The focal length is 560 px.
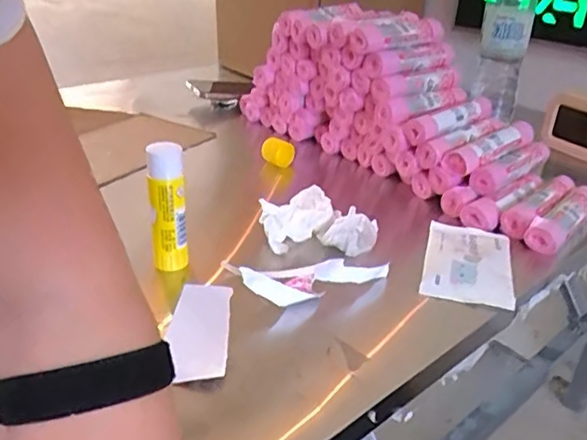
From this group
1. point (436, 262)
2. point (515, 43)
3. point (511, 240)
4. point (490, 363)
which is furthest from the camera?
point (490, 363)

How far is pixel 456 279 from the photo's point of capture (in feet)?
1.560

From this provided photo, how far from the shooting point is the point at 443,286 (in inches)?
18.54

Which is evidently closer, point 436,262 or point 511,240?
point 436,262

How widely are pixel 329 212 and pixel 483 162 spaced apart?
18.3 cm

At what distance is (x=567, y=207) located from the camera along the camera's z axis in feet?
1.881

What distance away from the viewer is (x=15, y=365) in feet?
0.763

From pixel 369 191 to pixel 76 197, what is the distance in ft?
1.659

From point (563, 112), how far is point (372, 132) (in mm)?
298

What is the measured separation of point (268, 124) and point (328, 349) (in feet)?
1.626

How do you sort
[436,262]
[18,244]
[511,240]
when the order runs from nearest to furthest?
[18,244]
[436,262]
[511,240]

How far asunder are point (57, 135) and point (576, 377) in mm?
1079

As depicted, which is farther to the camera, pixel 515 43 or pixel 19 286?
pixel 515 43

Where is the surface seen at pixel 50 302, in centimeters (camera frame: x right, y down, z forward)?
(-9.8, 3.3, 22.7)

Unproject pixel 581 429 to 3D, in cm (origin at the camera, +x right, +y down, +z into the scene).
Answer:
(49.9, 36.2, 97.6)

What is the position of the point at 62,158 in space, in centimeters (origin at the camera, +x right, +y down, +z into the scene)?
(-10.0, -2.7, 24.3)

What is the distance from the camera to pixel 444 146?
60.1 cm

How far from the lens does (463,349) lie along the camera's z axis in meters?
0.424

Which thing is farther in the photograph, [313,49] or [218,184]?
[218,184]

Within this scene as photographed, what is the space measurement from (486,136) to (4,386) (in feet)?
1.741

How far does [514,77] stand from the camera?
0.788 metres

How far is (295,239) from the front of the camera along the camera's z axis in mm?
532

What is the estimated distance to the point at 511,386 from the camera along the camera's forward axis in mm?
720
